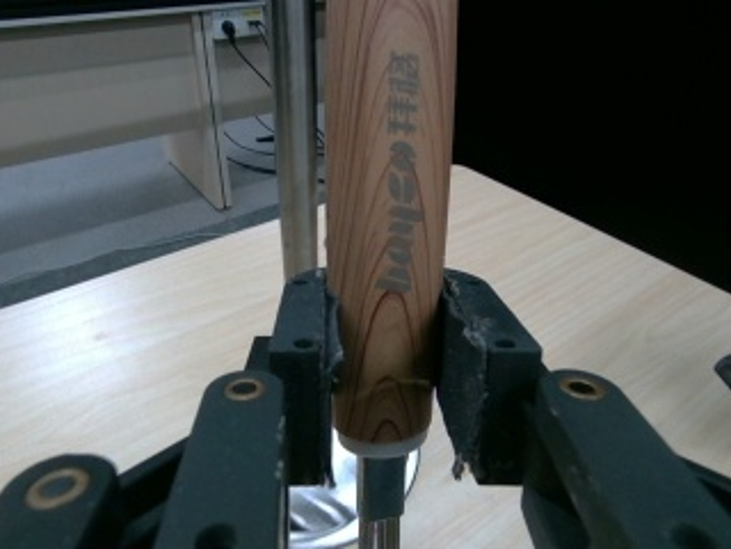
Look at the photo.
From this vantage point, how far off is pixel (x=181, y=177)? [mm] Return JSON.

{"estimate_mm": 1952}

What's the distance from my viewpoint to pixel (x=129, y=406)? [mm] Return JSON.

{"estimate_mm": 342}

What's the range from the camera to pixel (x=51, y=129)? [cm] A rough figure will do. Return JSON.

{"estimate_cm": 128}

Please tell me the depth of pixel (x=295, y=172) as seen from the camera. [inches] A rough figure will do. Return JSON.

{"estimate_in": 8}

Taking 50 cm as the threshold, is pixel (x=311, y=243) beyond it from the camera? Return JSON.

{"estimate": false}

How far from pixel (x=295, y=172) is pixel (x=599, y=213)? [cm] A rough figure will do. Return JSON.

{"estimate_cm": 111}

